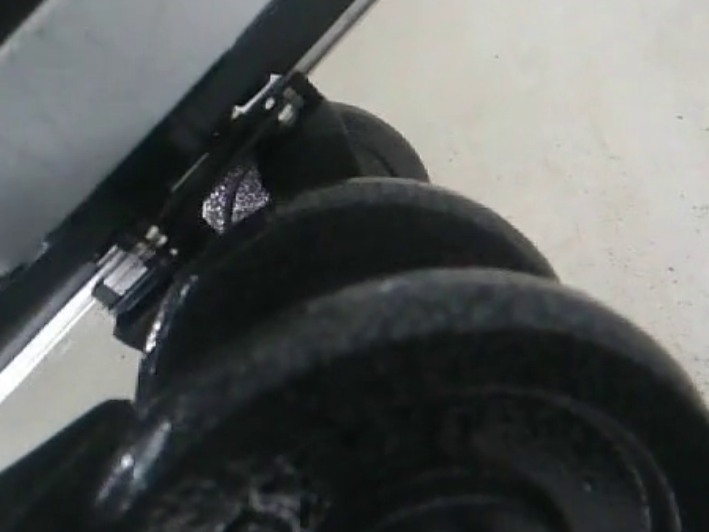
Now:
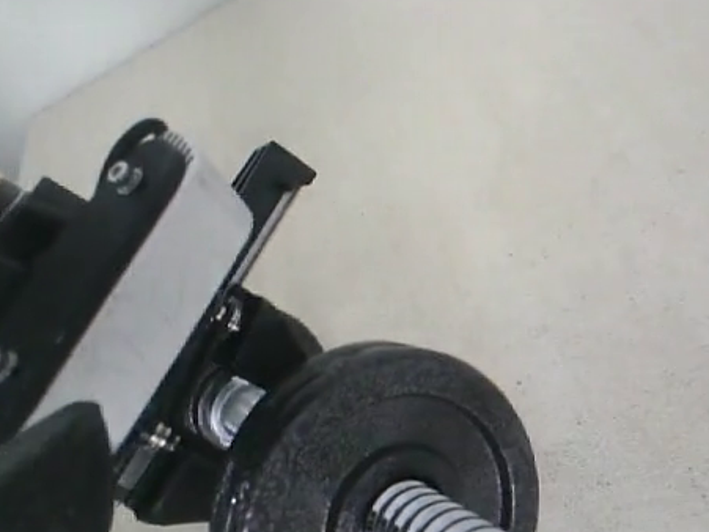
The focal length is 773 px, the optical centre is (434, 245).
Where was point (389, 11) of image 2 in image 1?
out of view
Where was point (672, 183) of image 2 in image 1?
out of view
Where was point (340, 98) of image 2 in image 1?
out of view
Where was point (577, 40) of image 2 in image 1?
out of view
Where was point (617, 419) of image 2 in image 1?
out of view
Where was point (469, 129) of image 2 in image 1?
out of view
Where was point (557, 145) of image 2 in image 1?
out of view
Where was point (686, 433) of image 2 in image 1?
out of view
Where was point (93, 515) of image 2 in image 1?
on the gripper
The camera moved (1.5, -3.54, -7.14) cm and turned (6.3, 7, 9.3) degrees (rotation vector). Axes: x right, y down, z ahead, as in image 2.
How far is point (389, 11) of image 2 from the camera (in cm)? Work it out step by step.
Match in image 1: out of view, so can't triangulate
Estimated depth ≈ 64.1 cm
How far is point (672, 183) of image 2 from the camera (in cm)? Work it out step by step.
Match in image 1: out of view, so can't triangulate
Estimated depth ≈ 40.1 cm
